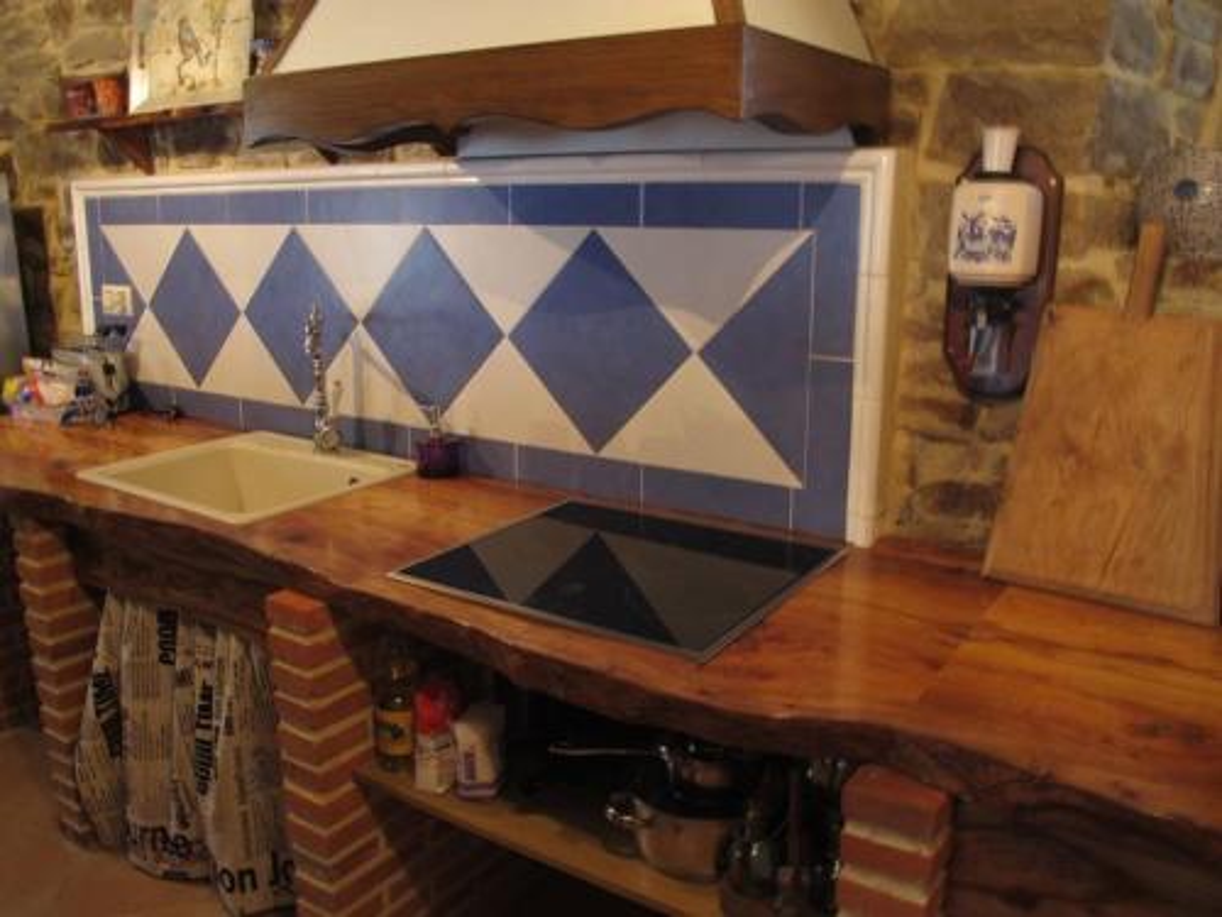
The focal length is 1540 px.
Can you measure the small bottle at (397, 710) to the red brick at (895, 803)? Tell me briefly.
I'd say 0.91 m.
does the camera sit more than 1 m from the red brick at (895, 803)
Yes.
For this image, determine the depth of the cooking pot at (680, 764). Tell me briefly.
I'd say 2.20 m.
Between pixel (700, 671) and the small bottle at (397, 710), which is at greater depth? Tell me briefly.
The small bottle at (397, 710) is further.
